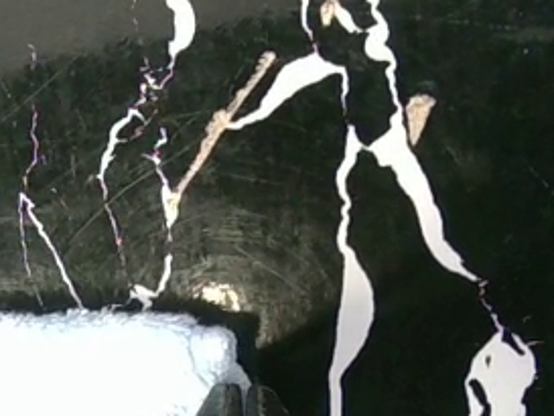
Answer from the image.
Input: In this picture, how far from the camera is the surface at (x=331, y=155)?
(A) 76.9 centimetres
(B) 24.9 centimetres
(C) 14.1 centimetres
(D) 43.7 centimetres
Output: (C) 14.1 centimetres
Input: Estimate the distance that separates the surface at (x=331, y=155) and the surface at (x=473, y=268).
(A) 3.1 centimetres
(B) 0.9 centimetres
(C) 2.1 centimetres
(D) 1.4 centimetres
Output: (A) 3.1 centimetres
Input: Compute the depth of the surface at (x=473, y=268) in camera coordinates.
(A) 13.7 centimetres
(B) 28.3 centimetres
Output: (A) 13.7 centimetres
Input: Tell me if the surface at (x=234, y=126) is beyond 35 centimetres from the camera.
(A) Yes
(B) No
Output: (B) No
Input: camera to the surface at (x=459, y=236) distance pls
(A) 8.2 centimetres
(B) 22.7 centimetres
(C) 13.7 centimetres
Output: (C) 13.7 centimetres
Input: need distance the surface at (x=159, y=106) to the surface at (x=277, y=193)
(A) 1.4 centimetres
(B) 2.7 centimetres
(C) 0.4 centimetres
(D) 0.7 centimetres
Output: (B) 2.7 centimetres
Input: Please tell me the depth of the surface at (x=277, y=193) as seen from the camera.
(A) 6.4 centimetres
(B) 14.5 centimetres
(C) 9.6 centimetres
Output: (B) 14.5 centimetres
